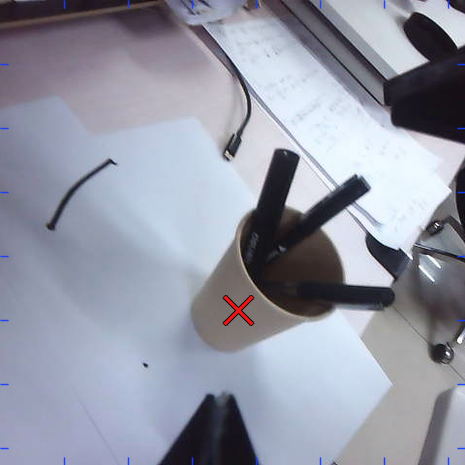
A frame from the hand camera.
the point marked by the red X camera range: 256 mm
